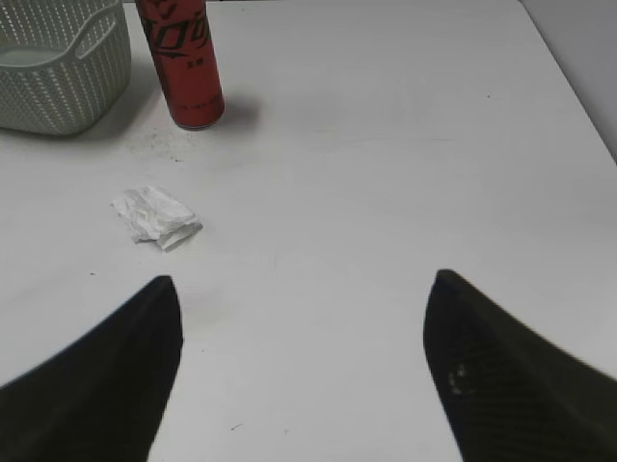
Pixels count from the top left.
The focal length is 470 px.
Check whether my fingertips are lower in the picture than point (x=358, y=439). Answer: no
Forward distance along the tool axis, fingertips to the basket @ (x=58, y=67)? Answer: 30.5 centimetres
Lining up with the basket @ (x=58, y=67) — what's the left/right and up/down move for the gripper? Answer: 19.4 centimetres to the left, then 2.1 centimetres up
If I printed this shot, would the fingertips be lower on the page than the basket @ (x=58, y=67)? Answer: yes
